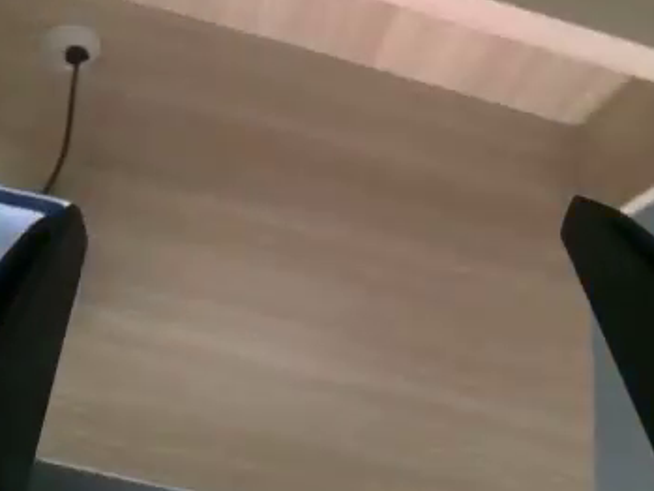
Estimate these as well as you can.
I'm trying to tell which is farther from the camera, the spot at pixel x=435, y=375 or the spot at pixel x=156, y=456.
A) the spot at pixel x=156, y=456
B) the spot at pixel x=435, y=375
B) the spot at pixel x=435, y=375

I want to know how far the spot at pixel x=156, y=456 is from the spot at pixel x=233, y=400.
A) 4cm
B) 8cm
B) 8cm

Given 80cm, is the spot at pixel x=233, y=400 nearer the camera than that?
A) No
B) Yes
B) Yes

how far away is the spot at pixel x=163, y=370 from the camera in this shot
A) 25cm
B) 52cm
B) 52cm

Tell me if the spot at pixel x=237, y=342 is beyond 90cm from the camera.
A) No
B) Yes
A) No

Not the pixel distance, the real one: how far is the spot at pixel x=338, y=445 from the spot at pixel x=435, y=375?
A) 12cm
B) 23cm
A) 12cm

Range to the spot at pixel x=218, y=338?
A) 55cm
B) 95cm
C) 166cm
A) 55cm

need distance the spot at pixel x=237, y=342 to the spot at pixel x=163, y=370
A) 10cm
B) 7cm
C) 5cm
B) 7cm

